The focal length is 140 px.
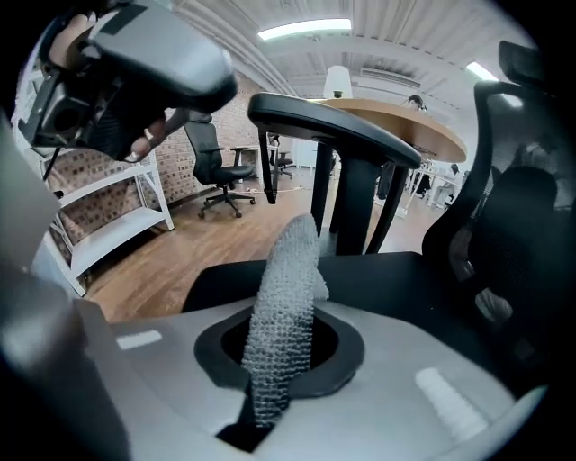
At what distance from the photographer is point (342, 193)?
0.606 ft

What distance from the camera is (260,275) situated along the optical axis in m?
0.146

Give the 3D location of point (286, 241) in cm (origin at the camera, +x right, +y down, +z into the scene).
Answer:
(0.1, 1.0, 9.7)

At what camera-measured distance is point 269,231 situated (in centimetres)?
113.4

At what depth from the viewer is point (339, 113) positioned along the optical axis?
0.101 meters

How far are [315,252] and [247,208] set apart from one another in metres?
1.541

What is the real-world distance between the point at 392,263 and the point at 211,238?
1126mm

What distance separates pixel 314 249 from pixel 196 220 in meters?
1.489

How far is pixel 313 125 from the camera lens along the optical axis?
4.14 inches

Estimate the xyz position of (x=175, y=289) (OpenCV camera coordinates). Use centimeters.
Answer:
(-59.4, 33.4, 57.7)

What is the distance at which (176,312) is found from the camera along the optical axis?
1.541 ft

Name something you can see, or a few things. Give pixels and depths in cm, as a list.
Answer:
- grey cloth (291, 269): 8.0 cm

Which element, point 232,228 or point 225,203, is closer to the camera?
point 232,228

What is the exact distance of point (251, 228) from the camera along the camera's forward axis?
117.4cm

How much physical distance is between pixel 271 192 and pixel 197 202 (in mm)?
1575

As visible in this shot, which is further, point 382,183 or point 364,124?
point 382,183

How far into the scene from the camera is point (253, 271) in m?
0.150

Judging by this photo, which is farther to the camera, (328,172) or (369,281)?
(328,172)
